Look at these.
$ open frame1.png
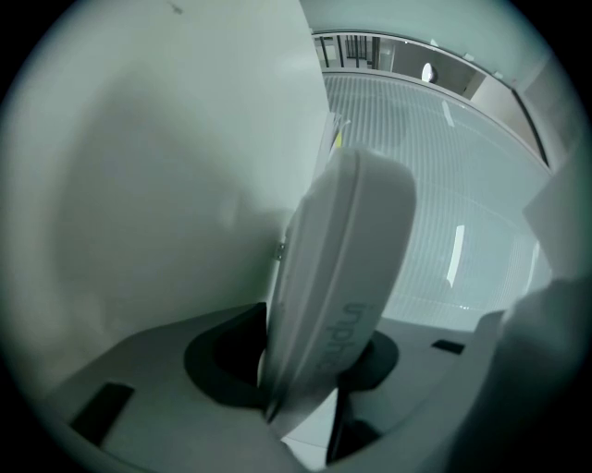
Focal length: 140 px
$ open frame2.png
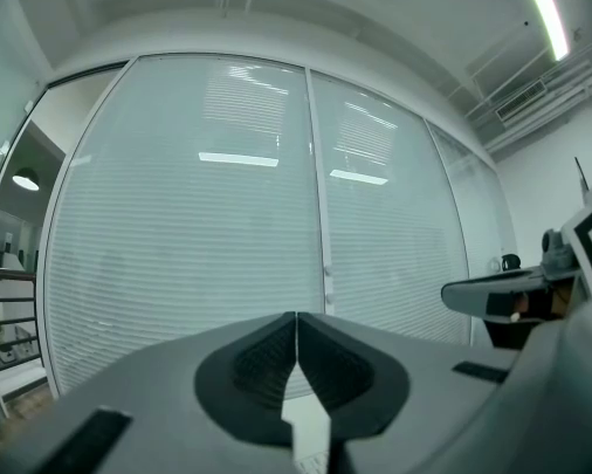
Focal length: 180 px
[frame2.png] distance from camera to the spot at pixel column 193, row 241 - 42.4 centimetres
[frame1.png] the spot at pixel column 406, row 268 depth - 33.8 centimetres
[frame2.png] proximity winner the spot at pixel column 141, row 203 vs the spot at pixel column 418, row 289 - the spot at pixel column 141, row 203
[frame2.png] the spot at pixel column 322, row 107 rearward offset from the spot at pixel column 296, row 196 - 9.4 centimetres
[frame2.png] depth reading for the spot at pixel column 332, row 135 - 60.3 centimetres
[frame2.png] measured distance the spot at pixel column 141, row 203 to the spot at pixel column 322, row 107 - 72.5 centimetres
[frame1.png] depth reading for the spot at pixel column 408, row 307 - 33.2 centimetres
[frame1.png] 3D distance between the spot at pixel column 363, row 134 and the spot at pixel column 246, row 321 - 52.1 centimetres
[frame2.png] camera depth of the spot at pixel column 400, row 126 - 74.5 centimetres
